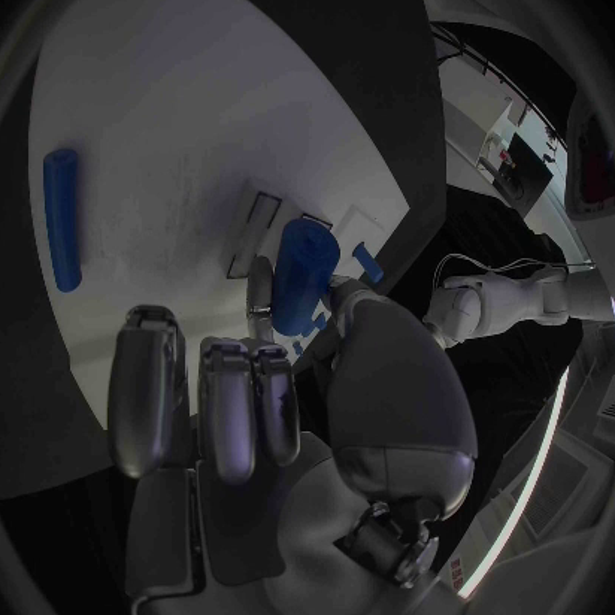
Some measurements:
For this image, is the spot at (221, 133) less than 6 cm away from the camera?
No
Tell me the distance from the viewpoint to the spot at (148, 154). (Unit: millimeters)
61 mm
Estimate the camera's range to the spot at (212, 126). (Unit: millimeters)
74 mm
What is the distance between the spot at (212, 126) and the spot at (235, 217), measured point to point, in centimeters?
5 cm
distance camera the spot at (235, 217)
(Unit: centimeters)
12 cm
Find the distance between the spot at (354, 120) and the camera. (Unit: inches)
5 in
